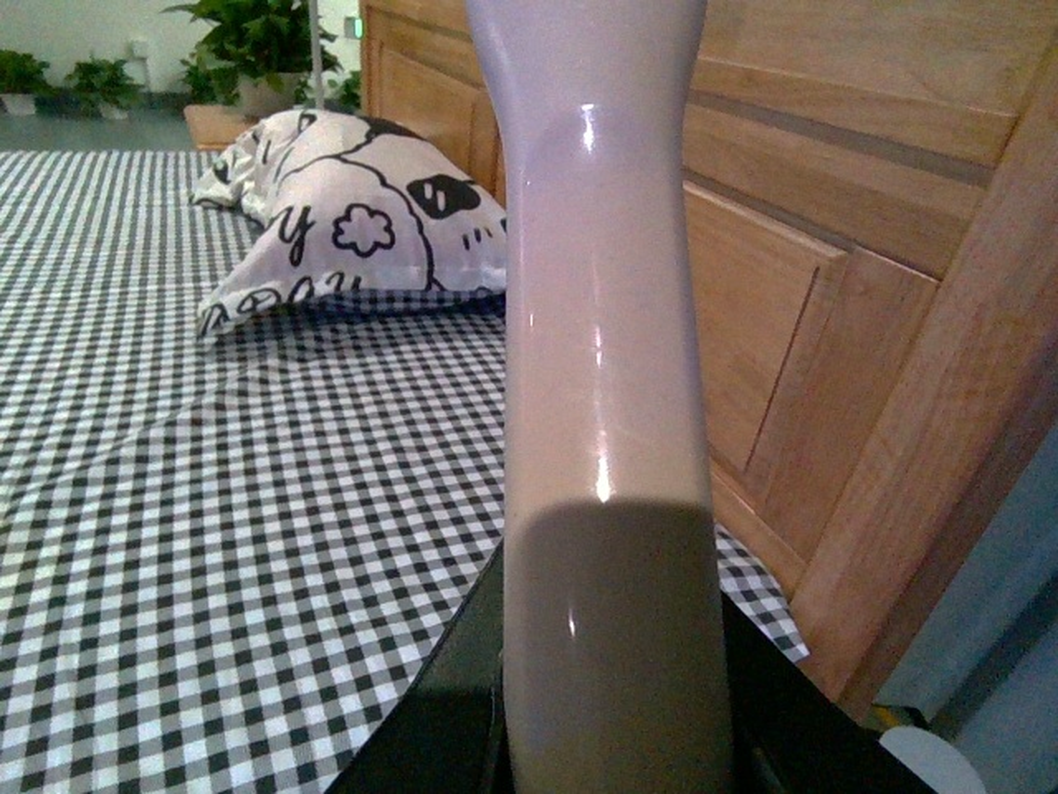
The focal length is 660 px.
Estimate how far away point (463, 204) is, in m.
0.764
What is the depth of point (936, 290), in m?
0.378
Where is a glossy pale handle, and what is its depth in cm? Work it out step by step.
Location: (604, 331)
Opposite edges: (507, 400), (702, 393)
Apparent size = √((702 − 507)² + (400 − 393)²) = 195 px
Physical size ≈ 2.3 cm
Distance from the camera = focal length × physical size / apparent size = 660 × 2.3 / 195 = 7.8 cm
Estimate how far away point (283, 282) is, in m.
0.683
